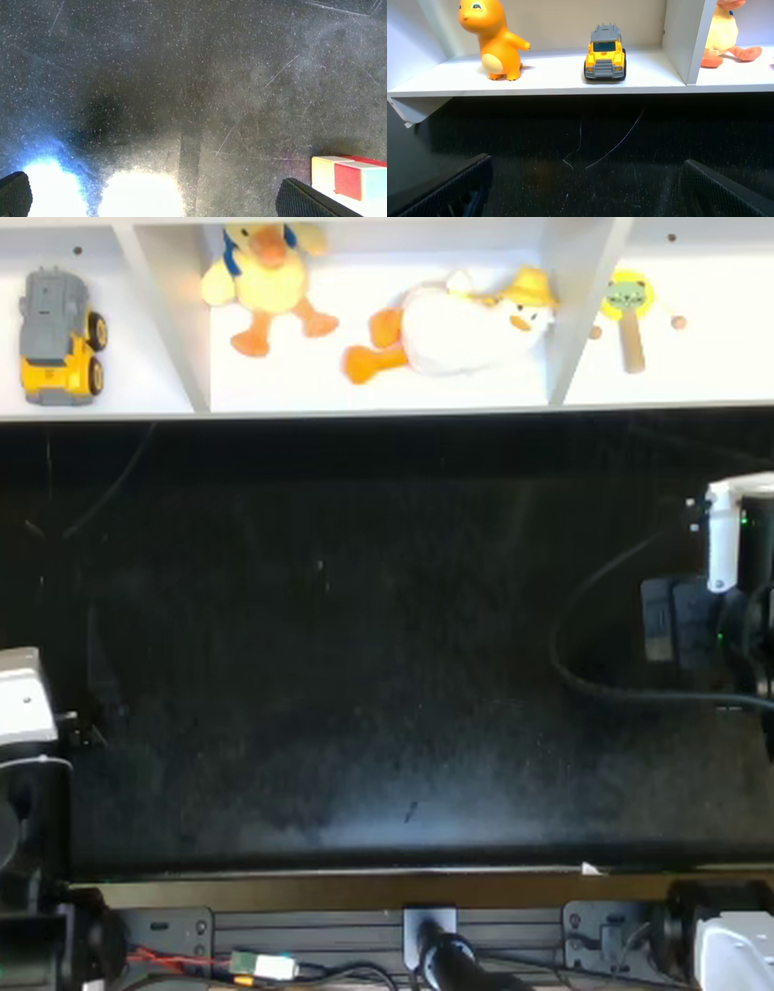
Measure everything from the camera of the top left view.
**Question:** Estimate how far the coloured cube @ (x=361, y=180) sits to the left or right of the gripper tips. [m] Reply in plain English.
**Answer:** The arm's lateral step to align the jaws with the coloured cube @ (x=361, y=180) is 0.152 metres to the right.

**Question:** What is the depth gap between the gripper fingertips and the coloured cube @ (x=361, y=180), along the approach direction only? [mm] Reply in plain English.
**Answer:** Looking down the gripper's axis, the fingertips are behind the coloured cube @ (x=361, y=180) by 72 millimetres.

